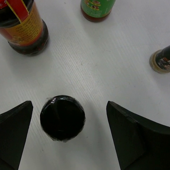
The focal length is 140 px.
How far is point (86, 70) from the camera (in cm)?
23.2
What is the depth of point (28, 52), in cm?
21.7
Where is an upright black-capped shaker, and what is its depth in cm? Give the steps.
Position in the image: (63, 118)
Edges: (40, 118), (85, 118)
Size in pixels = 85 - 40 = 45 px
True size ≈ 4.0 cm
Depth = focal length × true size / size in pixels = 140 × 4.0 / 45 = 12.4 cm
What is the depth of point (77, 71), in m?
0.232
